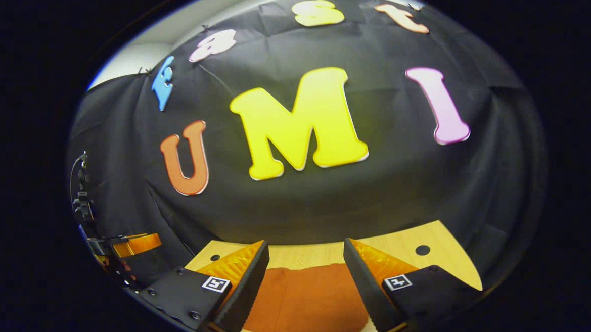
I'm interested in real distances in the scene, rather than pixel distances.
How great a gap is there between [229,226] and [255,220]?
0.132 metres

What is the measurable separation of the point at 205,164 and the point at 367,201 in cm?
54.4

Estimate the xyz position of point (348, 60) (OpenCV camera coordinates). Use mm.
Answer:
(144, -352, 358)

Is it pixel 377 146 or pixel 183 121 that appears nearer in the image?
pixel 377 146

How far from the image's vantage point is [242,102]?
0.432 meters

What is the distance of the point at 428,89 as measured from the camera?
31.7 cm

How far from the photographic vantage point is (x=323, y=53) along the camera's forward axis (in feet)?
1.201

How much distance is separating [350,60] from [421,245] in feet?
2.414

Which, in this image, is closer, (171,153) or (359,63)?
(359,63)

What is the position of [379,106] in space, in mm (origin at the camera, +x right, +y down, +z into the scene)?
(221, -185, 365)

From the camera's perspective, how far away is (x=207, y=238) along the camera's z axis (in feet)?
2.168

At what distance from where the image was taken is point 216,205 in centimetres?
53.9

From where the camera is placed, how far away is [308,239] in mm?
531

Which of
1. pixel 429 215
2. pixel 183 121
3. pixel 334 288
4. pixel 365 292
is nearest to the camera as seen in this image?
pixel 365 292

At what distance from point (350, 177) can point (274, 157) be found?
219 millimetres

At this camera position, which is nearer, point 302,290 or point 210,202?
point 302,290

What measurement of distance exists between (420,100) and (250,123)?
0.508m

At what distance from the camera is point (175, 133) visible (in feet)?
1.569

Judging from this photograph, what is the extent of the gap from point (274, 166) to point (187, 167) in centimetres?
34.5

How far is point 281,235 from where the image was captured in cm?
54.3

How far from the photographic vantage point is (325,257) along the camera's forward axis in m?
0.498

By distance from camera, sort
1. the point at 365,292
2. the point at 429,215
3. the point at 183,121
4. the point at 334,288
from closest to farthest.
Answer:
1. the point at 365,292
2. the point at 334,288
3. the point at 429,215
4. the point at 183,121

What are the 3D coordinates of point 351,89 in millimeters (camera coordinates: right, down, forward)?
(144, -236, 372)
